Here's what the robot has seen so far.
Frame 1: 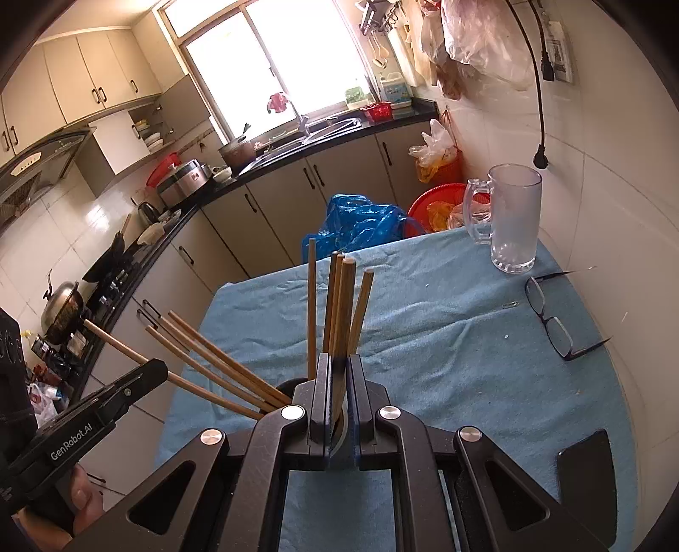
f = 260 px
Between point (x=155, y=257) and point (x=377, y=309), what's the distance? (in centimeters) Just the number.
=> 112.8
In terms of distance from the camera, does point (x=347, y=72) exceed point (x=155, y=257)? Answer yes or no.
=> Yes
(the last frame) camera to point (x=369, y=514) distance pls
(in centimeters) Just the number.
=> 19.7
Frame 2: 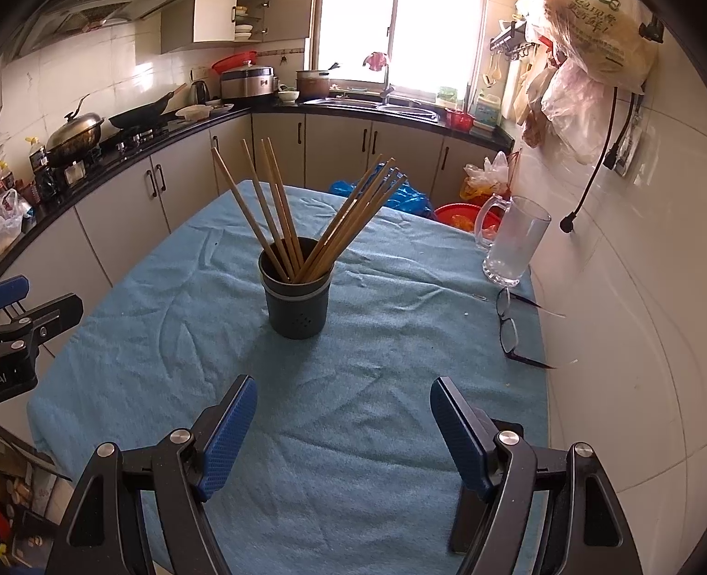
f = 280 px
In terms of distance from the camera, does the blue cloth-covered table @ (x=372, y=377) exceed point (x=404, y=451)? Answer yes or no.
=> Yes
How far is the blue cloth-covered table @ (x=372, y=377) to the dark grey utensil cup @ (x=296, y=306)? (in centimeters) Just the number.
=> 12.1
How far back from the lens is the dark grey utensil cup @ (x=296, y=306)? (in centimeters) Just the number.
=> 29.6
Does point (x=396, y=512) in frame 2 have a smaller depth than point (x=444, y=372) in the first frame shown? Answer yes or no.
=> Yes
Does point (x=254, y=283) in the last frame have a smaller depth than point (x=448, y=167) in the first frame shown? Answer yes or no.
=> Yes
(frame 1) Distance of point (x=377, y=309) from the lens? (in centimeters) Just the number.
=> 39.1
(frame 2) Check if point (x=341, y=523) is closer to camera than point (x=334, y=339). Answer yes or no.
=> Yes
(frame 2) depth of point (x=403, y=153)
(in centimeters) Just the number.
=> 133.2
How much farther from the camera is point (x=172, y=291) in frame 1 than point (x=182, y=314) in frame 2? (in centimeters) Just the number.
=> 74.5
